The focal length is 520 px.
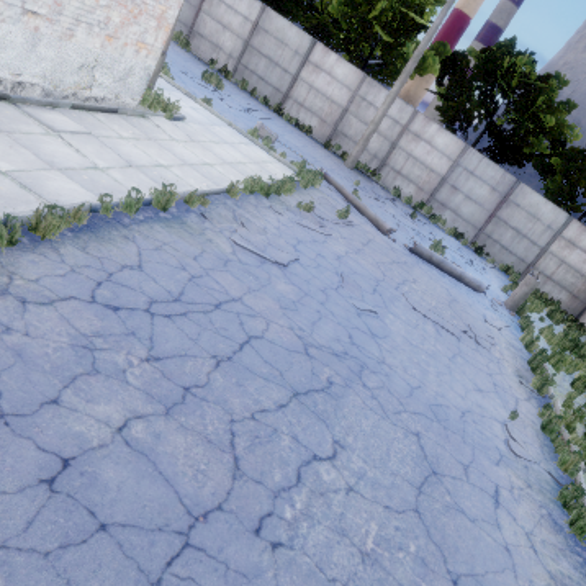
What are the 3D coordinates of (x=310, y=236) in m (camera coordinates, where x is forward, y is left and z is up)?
(12.55, -0.46, 1.32)

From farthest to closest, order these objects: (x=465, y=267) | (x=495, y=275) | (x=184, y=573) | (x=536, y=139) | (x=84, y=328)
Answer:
(x=536, y=139), (x=495, y=275), (x=465, y=267), (x=84, y=328), (x=184, y=573)

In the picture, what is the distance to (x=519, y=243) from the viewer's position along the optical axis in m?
24.4

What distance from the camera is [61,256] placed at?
6.54m

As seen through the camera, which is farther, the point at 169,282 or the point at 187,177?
the point at 187,177

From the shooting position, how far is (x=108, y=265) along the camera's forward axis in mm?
6902

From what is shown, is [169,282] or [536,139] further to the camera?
[536,139]

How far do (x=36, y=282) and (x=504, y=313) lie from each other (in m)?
15.1

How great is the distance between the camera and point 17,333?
5.11 meters

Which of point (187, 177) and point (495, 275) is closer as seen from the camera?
point (187, 177)

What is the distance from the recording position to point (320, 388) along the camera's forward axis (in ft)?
23.2

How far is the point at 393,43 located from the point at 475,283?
14.6 meters

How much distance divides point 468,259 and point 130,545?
1983 centimetres

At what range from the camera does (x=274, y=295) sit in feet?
28.8

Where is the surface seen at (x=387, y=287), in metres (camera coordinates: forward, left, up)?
(12.52, -2.31, 0.12)

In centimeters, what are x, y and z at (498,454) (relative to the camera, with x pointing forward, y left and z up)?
(826, -339, -266)

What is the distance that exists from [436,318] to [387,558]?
808 centimetres

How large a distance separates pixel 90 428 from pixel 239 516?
4.94ft

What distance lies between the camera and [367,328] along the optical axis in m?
9.74

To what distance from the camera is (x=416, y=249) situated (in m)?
16.8

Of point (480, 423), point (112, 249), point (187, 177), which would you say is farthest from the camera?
point (187, 177)

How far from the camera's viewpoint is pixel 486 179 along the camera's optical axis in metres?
24.4

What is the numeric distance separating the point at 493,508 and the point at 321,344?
339 cm
